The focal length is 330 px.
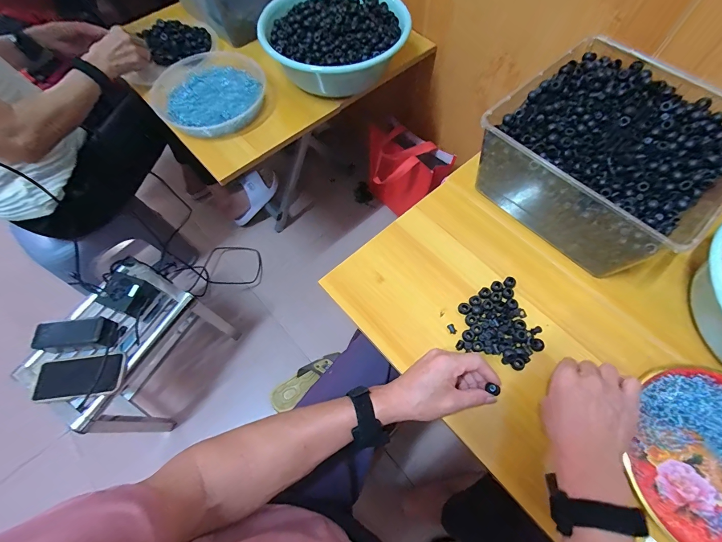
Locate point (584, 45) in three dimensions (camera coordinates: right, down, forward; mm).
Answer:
(360, -363, 535)

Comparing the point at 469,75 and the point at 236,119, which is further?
the point at 469,75

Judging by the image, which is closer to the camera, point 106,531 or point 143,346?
point 106,531

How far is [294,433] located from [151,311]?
51.8cm

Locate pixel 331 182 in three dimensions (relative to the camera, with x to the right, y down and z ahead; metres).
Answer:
(-0.102, -0.303, 1.140)

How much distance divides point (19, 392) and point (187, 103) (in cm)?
117.2

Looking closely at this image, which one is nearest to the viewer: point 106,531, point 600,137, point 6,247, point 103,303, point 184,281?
point 106,531

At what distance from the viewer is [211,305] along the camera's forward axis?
103.2 centimetres

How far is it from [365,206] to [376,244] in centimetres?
63.1

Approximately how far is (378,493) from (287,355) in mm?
451

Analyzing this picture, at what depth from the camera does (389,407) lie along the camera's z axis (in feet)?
1.30

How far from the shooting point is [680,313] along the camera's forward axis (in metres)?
0.47

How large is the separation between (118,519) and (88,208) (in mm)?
734

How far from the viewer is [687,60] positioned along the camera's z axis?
475mm

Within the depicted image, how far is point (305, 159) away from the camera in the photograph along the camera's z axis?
3.284 feet

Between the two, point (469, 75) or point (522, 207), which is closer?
point (522, 207)

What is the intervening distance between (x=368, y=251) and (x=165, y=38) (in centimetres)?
70.3

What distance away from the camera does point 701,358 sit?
0.44 metres

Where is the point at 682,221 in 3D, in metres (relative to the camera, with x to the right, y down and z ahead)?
(0.437, -0.067, 0.451)

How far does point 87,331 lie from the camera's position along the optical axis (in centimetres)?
67.3

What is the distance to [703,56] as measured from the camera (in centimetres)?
46.1

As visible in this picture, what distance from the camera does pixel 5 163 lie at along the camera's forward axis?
1.997ft

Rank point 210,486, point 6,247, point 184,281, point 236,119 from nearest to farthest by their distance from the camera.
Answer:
point 210,486
point 236,119
point 184,281
point 6,247
